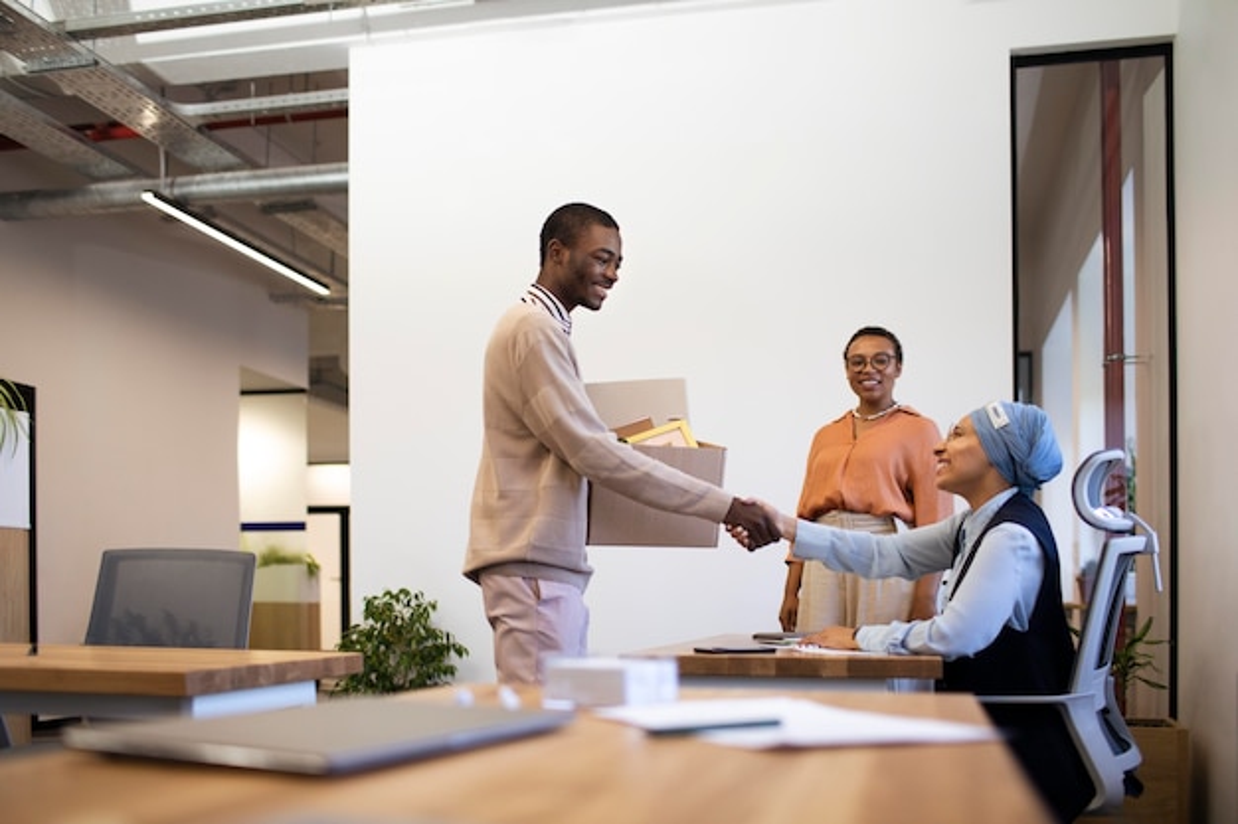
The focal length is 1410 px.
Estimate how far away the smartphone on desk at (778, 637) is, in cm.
314.1
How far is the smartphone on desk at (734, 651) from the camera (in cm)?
267.8
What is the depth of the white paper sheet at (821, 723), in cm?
112.5
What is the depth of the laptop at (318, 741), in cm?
97.0
